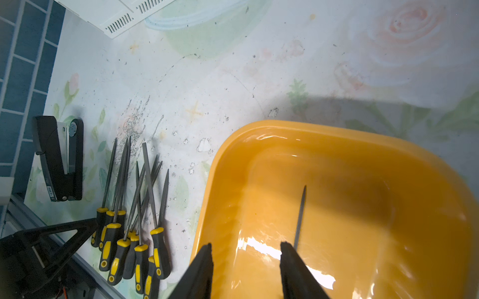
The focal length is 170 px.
Q1. How far must I translate sideways so my jaws align with the black stapler near column 63, row 182?
A1. It comes to 13.0in to the left.

Q2. Does the TCP fall short of the black stapler near column 63, row 182 after 4.5in along its heading?
A2. yes

